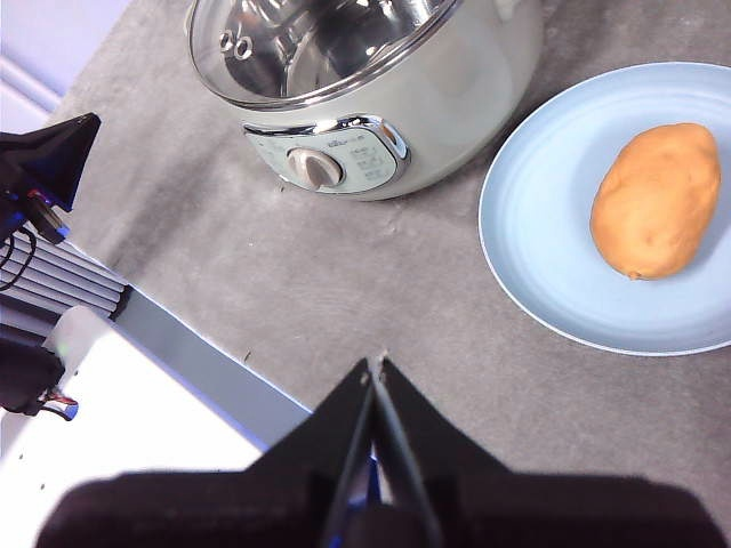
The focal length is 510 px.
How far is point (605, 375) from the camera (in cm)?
31.1
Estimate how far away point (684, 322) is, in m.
0.300
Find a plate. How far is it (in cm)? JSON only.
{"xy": [546, 171], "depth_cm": 37.1}
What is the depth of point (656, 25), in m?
0.386
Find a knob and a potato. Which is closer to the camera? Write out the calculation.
Knob: pixel (315, 168), depth ≈ 35.4 cm
Potato: pixel (656, 199), depth ≈ 27.9 cm
Comparison: 27.9 < 35.4
Closer: potato
